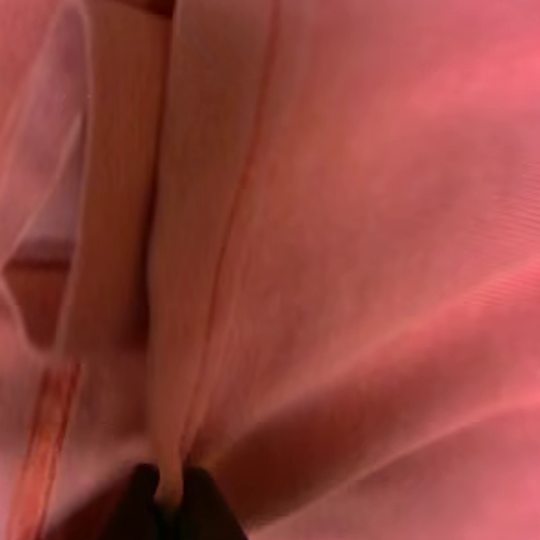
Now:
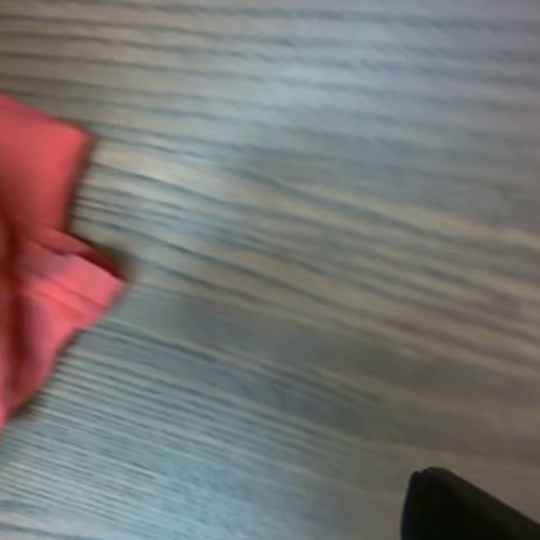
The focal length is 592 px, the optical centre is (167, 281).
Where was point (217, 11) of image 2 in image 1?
out of view
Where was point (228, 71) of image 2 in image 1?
out of view
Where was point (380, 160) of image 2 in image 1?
out of view
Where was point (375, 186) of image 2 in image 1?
out of view
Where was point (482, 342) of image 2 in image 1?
out of view
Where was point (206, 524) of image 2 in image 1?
out of view
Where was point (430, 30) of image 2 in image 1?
out of view
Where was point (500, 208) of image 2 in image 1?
out of view
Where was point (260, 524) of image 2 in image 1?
out of view
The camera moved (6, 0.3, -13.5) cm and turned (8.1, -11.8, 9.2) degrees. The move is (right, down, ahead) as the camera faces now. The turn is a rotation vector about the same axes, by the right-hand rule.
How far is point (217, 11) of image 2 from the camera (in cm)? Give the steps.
Same point in image 1: out of view, so can't triangulate
Estimated depth ≈ 21.6 cm
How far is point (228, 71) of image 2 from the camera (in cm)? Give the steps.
Same point in image 1: out of view, so can't triangulate
Estimated depth ≈ 21.9 cm
